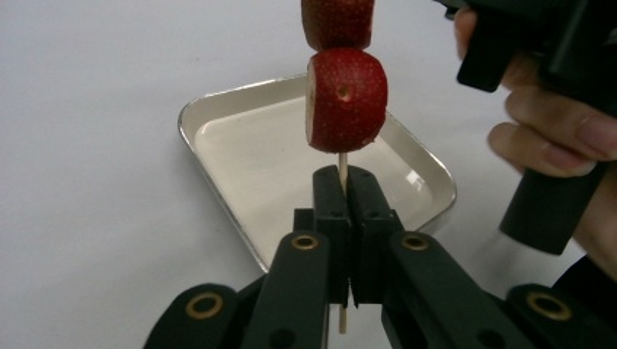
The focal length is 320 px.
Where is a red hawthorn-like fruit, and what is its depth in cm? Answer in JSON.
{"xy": [345, 76], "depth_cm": 8.2}
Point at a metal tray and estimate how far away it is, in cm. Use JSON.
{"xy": [240, 125], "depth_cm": 22.6}
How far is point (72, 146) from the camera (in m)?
0.187
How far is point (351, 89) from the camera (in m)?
0.082
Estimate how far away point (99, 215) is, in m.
0.165
